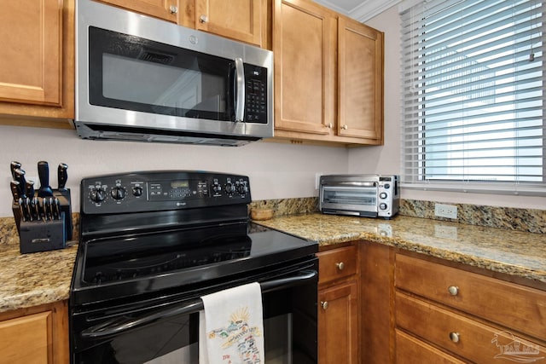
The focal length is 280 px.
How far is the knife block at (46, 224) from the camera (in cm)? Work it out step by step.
Edges: (52, 189), (52, 250)
Actual span ≈ 22.5 cm
Apparent span = 250 - 189 = 61 px
Depth = focal length × actual span / apparent span = 280 × 22.5 / 61 = 103.3 cm
